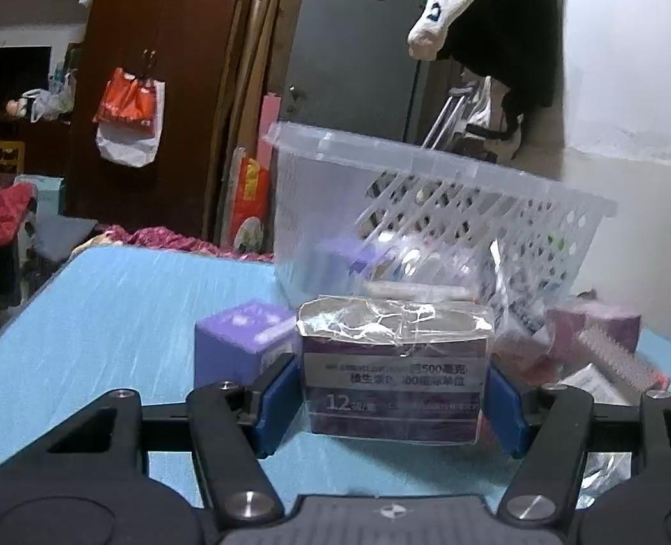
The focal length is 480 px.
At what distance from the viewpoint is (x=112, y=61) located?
201.8cm

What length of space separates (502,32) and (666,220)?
2.295 ft

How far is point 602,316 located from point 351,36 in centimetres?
256.9

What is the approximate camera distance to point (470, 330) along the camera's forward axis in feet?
0.423

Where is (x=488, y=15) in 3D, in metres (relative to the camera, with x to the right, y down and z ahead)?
(0.401, -0.700, 1.110)

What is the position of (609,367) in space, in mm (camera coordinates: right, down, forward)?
(128, 47, 196)

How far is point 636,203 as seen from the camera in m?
0.924

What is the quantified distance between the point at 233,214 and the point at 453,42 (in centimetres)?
159.4

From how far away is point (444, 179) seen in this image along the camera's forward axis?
28.6cm

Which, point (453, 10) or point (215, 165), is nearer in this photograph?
point (453, 10)

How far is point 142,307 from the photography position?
11.93 inches

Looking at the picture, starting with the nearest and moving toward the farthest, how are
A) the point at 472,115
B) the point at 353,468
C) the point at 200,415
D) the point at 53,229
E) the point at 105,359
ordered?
the point at 200,415 → the point at 353,468 → the point at 105,359 → the point at 53,229 → the point at 472,115

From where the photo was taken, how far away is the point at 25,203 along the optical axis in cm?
83.9

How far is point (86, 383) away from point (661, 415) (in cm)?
23.3

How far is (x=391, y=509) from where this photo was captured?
0.062 meters

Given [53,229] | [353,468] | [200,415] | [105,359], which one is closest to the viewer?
[200,415]

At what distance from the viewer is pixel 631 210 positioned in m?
0.938

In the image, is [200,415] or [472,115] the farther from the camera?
[472,115]

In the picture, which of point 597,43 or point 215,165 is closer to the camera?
point 597,43

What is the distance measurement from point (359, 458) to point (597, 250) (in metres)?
1.073

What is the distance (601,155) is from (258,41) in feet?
6.663

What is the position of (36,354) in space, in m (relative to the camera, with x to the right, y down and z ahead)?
(-0.163, 0.045, 0.219)

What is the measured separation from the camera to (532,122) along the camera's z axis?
1.371 m
